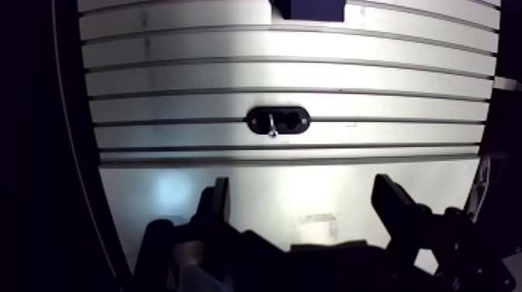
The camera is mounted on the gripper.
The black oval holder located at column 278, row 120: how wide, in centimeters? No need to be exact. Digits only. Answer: 4
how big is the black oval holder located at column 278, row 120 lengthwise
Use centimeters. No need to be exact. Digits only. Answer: 11
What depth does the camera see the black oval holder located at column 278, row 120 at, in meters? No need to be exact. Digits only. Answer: 0.48
